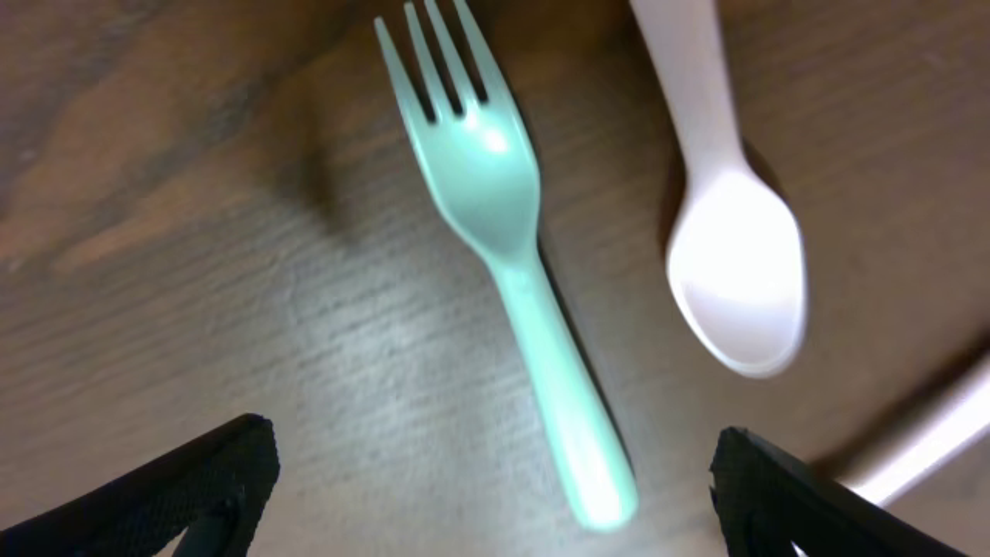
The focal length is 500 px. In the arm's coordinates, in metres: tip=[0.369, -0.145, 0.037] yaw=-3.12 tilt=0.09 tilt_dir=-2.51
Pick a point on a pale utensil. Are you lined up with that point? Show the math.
Pale utensil: pixel (472, 147)
Spot straight below the gripper: (477, 338)
Offset right in the picture ≈ -0.001 m
Offset up in the picture ≈ 0.052 m
Picture right, in the arm's axes = (cos(yaw), sin(yaw)) = (cos(-3.12), sin(-3.12)) = (-1.000, -0.022)
Picture up, in the arm's axes = (-sin(yaw), cos(yaw)) = (0.022, -1.000)
Move = offset right × picture right + offset up × picture up = -0.001 × (-1.000, -0.022) + 0.052 × (0.022, -1.000) = (0.002, -0.052) m
Goal = tip + move = (0.369, -0.145) + (0.002, -0.052) = (0.371, -0.197) m
Length of the move = √(0.002² + (-0.052)²) = 0.052 m
Lined up (within 0.02 m)? 0.052 ≥ 0.02, so no
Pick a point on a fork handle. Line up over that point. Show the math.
Fork handle: pixel (590, 455)
Spot straight below the gripper: (477, 338)
Offset right in the picture ≈ 0.033 m
Offset up in the picture ≈ -0.037 m
Picture right, in the arm's axes = (cos(yaw), sin(yaw)) = (cos(-3.12), sin(-3.12)) = (-1.000, -0.022)
Picture up, in the arm's axes = (-sin(yaw), cos(yaw)) = (0.022, -1.000)
Move = offset right × picture right + offset up × picture up = 0.033 × (-1.000, -0.022) + (-0.037) × (0.022, -1.000) = (-0.034, 0.036) m
Goal = tip + move = (0.369, -0.145) + (-0.034, 0.036) = (0.335, -0.109) m
Length of the move = √((-0.034)² + 0.036²) = 0.050 m
Lined up before the move (within 0.02 m)? 0.050 ≥ 0.02, so no
